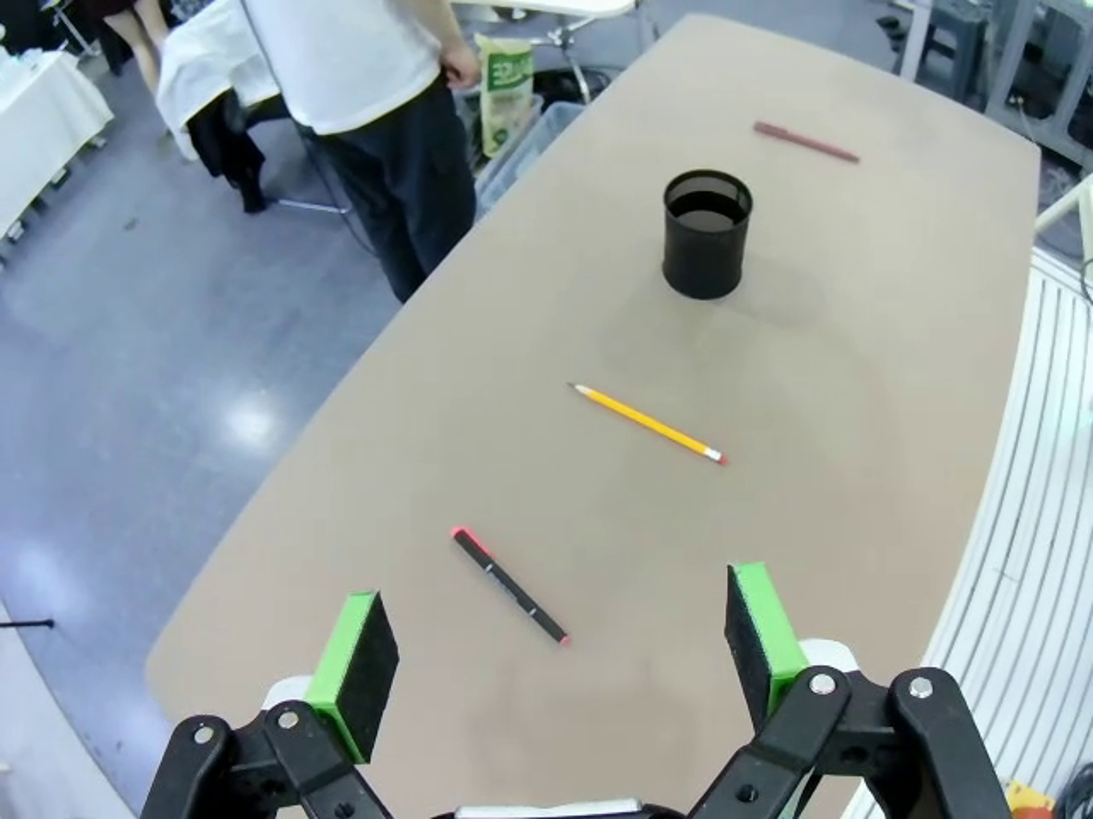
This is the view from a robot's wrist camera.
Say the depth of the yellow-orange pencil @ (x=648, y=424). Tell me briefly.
The camera is separated from the yellow-orange pencil @ (x=648, y=424) by 54.6 cm.
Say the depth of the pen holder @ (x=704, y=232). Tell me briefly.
The camera is separated from the pen holder @ (x=704, y=232) by 51.5 cm.
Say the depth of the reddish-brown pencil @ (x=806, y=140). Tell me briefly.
The camera is separated from the reddish-brown pencil @ (x=806, y=140) by 67.9 cm.
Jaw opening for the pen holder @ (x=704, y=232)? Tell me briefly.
Measured across, the pen holder @ (x=704, y=232) comes to 7.4 cm.
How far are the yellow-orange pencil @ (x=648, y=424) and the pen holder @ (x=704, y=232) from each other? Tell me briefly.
The straight-line distance between the yellow-orange pencil @ (x=648, y=424) and the pen holder @ (x=704, y=232) is 17.7 cm.
